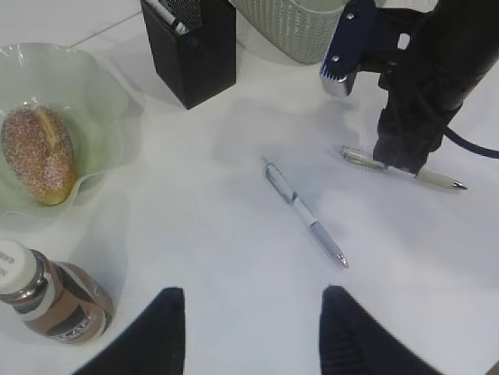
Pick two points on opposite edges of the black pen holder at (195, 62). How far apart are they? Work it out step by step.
True span ≈ 9.6 cm
Edge pixels: (152, 54), (235, 54)
Apparent span = 235 - 152 = 83 px
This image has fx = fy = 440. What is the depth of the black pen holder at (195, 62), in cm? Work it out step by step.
Distance from the camera = focal length × true span / apparent span = 440 × 9.6 / 83 = 50.9 cm
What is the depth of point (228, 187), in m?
0.48
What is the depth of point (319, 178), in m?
0.49
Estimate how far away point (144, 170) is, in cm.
48.9
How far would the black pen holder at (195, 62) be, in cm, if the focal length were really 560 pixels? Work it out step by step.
Distance from the camera = focal length × true span / apparent span = 560 × 9.6 / 83 = 64.8 cm
